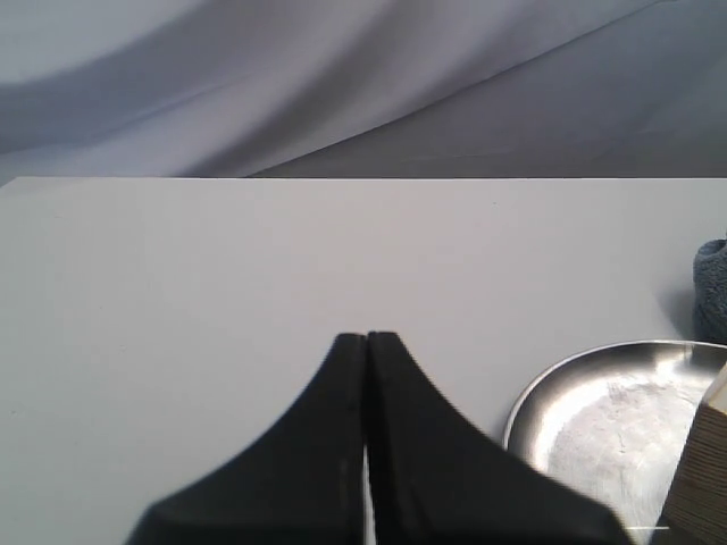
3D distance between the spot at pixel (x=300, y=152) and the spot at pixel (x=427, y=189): 55.7 centimeters
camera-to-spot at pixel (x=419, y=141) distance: 116.7 centimeters
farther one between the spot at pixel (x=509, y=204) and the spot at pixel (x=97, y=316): The spot at pixel (x=509, y=204)
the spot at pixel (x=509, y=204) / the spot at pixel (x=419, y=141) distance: 57.8 centimeters
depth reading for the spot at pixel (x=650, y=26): 104.6 centimeters
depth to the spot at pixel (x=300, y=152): 116.7 centimeters
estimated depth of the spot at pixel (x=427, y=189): 66.6 centimeters
